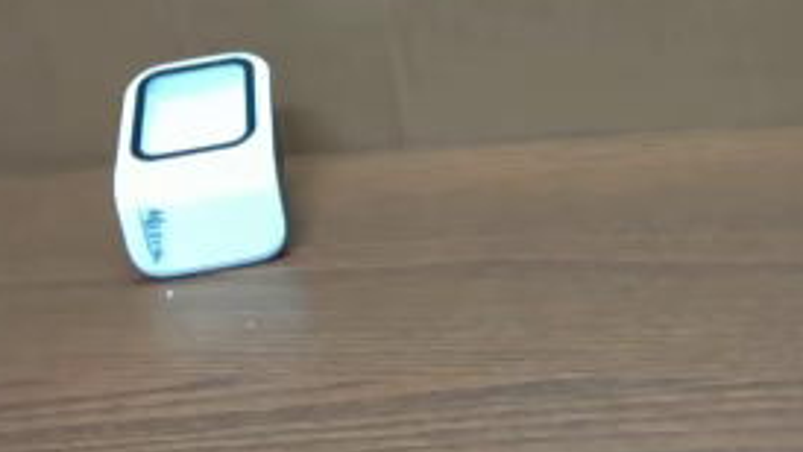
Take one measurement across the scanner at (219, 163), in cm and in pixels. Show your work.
Real size ≈ 8.9 cm
Edges: (115, 176), (278, 156)
Size in pixels = √((278 - 115)² + (176 - 156)²) = 164 px
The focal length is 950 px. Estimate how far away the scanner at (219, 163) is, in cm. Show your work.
Distance from the camera = focal length × real size / size in pixels = 950 × 8.9 / 164 = 51.6 cm
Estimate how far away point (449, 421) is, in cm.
39.5
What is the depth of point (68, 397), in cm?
44.8
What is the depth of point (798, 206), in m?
0.512
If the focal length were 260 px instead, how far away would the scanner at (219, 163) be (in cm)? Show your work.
Distance from the camera = focal length × real size / size in pixels = 260 × 8.9 / 164 = 14.1 cm
